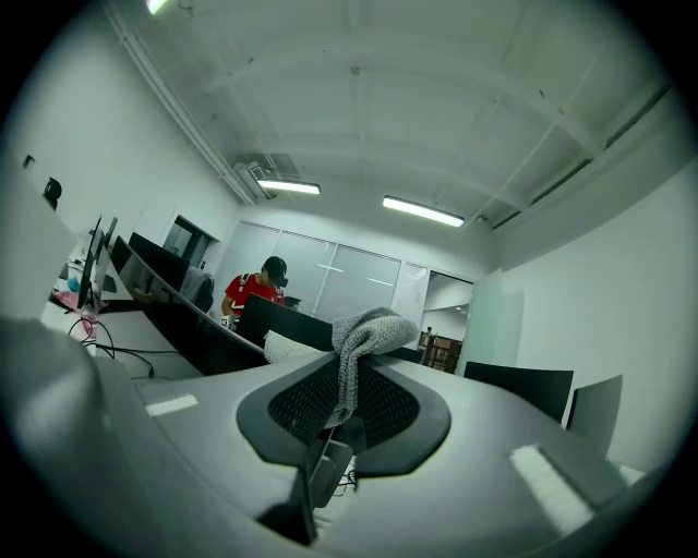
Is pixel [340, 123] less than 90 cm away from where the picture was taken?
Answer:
no
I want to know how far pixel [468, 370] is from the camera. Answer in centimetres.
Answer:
about 40 cm
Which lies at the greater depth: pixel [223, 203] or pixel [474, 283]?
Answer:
pixel [223, 203]
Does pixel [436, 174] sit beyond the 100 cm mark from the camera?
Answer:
yes
